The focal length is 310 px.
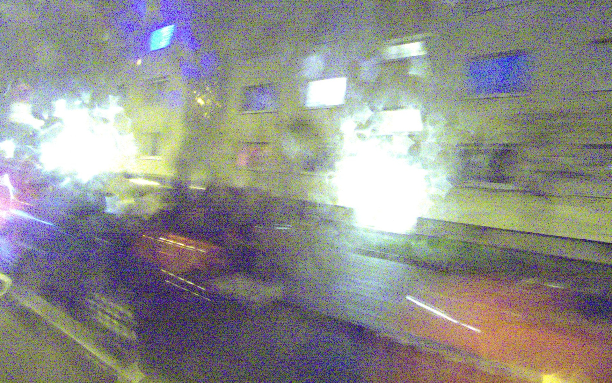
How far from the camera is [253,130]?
622 inches

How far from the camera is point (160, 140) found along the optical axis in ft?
54.2

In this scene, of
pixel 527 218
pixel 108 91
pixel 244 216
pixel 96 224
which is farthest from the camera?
pixel 108 91

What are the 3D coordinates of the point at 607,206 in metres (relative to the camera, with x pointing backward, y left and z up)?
(-8.35, -7.96, -0.18)

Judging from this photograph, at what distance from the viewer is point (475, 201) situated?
1012cm

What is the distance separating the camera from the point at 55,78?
24.9 m

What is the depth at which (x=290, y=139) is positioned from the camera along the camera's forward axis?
1438 centimetres

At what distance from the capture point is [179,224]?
2.50 m

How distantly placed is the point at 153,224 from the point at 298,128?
1204 centimetres

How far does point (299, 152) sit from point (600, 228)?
1037 centimetres

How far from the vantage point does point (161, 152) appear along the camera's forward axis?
1635cm

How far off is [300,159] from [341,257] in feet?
25.8

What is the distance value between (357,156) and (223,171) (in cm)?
853

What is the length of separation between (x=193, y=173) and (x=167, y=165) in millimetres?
1319

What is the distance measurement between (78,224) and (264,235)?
176 cm

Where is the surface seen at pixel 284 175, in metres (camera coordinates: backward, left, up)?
(-12.68, 0.93, 0.94)

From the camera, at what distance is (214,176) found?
1686cm

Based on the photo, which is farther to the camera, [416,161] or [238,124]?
[238,124]

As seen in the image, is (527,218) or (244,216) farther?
(527,218)

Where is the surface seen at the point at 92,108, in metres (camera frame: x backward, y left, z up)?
(-21.17, 14.48, 5.95)

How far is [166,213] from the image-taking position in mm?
2512

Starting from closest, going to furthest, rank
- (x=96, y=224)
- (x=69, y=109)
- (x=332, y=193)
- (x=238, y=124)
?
1. (x=96, y=224)
2. (x=332, y=193)
3. (x=238, y=124)
4. (x=69, y=109)

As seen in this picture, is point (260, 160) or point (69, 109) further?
point (69, 109)
